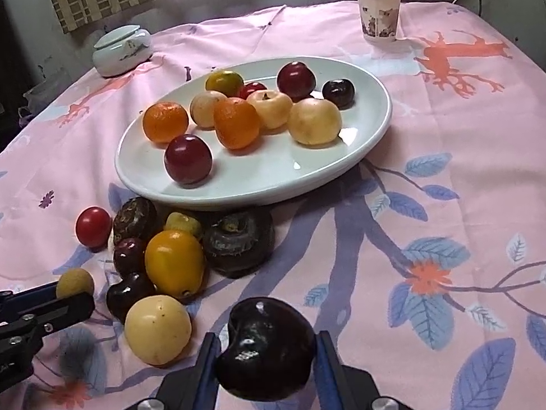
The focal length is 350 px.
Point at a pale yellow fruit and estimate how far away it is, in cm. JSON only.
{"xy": [156, 325], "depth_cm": 17.2}
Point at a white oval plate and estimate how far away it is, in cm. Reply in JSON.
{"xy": [278, 171], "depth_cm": 26.7}
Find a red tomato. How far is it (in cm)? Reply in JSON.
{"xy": [94, 224], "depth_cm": 25.0}
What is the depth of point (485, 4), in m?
0.772
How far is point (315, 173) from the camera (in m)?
0.212
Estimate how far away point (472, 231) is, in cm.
19.8
